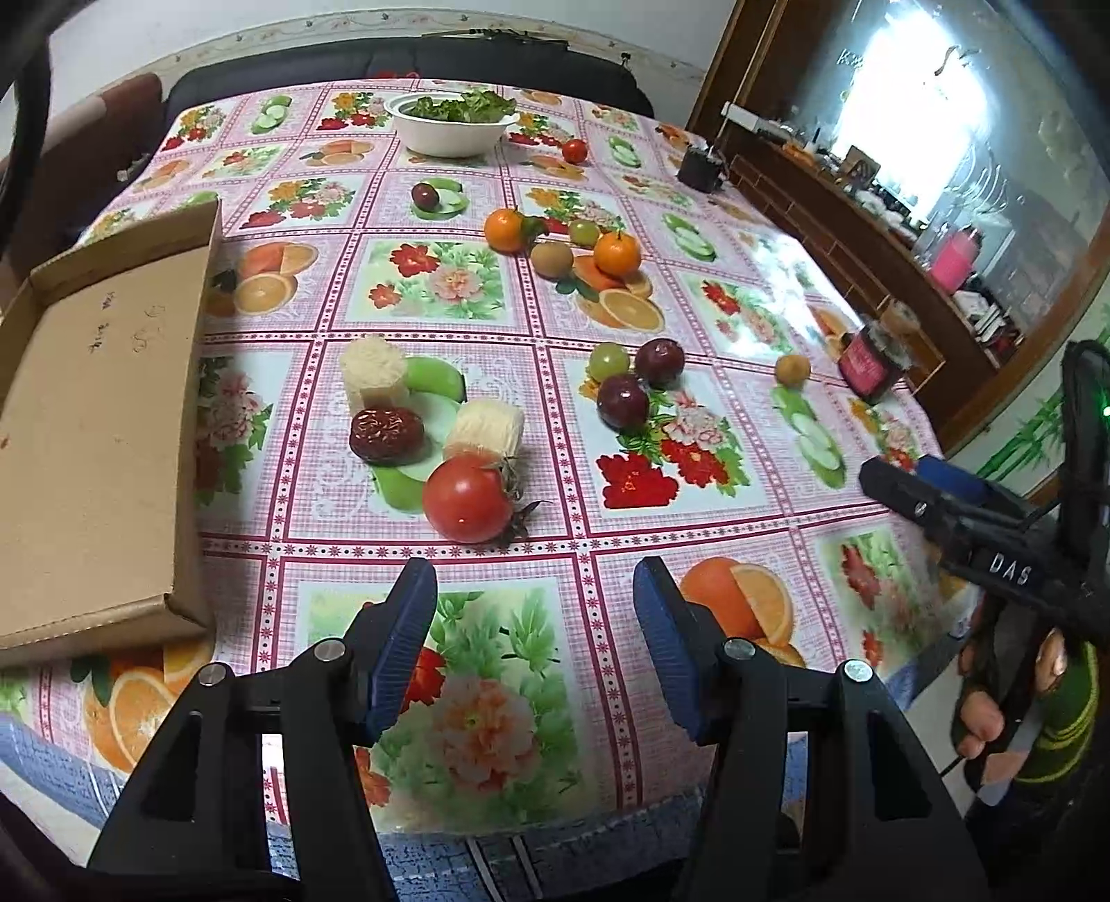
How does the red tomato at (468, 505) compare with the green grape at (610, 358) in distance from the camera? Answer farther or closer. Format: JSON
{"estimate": "closer"}
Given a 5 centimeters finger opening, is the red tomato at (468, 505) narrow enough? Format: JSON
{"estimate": true}
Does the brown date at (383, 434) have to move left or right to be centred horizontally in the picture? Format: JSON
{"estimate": "right"}
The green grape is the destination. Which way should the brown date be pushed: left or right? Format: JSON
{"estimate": "right"}
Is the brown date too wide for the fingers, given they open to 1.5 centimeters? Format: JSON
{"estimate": true}
